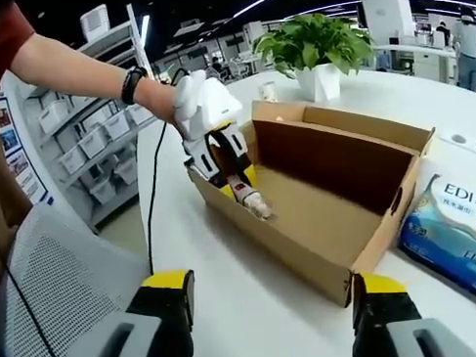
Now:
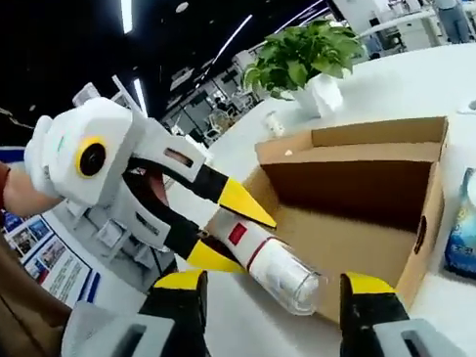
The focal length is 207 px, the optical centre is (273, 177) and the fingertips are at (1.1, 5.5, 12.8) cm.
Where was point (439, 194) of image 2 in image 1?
[411, 180]
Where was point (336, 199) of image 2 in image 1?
[315, 168]
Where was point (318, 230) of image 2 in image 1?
[291, 191]
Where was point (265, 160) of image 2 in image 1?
[258, 117]
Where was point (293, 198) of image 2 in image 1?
[274, 159]
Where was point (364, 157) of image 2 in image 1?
[353, 134]
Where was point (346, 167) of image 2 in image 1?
[336, 141]
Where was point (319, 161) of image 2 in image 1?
[312, 129]
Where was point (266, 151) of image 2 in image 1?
[260, 110]
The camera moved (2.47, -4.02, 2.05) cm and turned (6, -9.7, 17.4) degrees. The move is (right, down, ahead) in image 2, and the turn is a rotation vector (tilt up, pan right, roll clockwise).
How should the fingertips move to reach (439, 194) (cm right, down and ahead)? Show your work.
Same point in image 1: (411, 180)
Lens distortion: too large to triangulate
Estimated depth ≈ 13.9 cm
Right of the camera ≈ 14.7 cm
Down from the camera ≈ 1.5 cm
From the fingertips = (right, down, depth) - fingertips = (14.7, 1.5, 13.9) - (1.1, 5.5, 12.8) = (13.6, -4.0, 1.1) cm
Would closing now pinch that exact spot? no
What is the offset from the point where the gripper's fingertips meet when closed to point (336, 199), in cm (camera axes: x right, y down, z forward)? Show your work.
Same point in image 1: (315, 168)
Lens distortion: small
With the camera's turn undone = (315, 168) rotated by (-6, 9.7, -17.4) degrees = (351, 171)
Shift in y = 171 - 199 = -28 px
Pixels from centre = 171 - 177 = -6 px
Depth = (focal length × move down - pixels from centre × move ahead) / shift = (207 × (-4.02) - (-6) × 2.05) / (-28) = (-832.14 - (-12.3)) / (-28) = -819.84 / (-28) = 29.3 cm
Right of the camera ≈ 9.3 cm
Down from the camera ≈ 3.2 cm
From the fingertips = (right, down, depth) - fingertips = (9.3, 3.2, 29.3) - (1.1, 5.5, 12.8) = (8.2, -2.3, 16.5) cm
Would closing now pinch that exact spot? no
